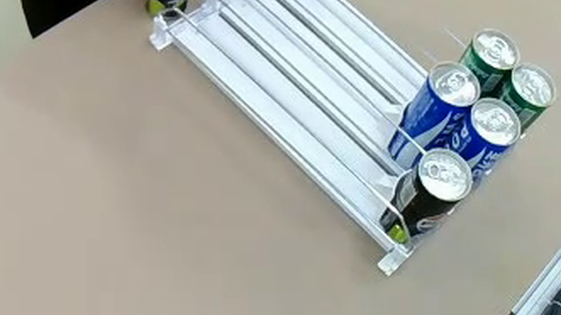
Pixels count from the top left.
How far is the silver-topped can at column 490, row 56 from where the picture was taken? Reply in plain English.

About 58.1 centimetres from the camera.

How far is the blue can at column 449, row 90 from where the picture was taken? Reply in plain English.

About 55.2 centimetres from the camera.

How wide does the hand have to open to take the blue can at column 449, row 90? Reply in plain English.

4.8 centimetres, roughly.

